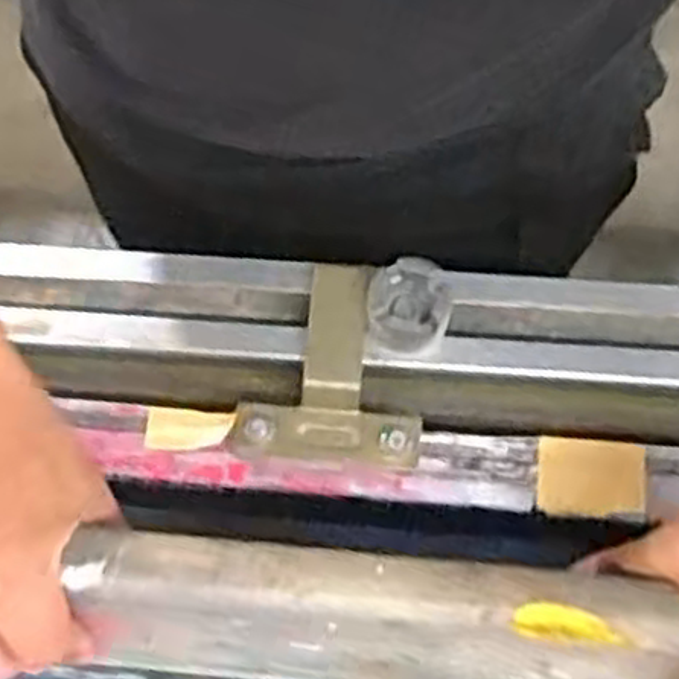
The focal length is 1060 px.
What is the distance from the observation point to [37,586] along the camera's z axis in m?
0.36

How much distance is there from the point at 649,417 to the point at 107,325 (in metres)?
0.26

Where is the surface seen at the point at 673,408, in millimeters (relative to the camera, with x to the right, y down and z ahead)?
(160, 33, 518)

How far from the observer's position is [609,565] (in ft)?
1.32

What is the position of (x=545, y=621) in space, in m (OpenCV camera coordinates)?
(0.071, 0.097, 0.377)

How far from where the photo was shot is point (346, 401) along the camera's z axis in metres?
0.49

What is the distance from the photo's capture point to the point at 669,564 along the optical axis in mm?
376

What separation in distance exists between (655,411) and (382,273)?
5.84 inches

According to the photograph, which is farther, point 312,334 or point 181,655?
point 312,334

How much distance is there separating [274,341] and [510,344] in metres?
0.12

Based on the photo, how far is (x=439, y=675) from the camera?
16.58 inches

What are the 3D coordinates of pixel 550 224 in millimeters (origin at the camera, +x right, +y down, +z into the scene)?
(119, -65, 596)

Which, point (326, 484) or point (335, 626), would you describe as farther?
point (326, 484)

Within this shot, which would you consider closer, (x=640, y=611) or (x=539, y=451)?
(x=640, y=611)

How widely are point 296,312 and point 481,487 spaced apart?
12.8 cm

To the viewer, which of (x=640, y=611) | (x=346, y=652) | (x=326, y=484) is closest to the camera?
(x=640, y=611)

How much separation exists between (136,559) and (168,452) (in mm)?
111

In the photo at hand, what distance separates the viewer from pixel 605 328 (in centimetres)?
53.1

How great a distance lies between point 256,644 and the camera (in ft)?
1.36

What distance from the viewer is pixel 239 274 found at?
1.694ft

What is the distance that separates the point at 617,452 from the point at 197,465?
0.19 metres

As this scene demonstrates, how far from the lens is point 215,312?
0.54 metres

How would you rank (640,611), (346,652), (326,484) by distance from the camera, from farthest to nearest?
1. (326,484)
2. (346,652)
3. (640,611)
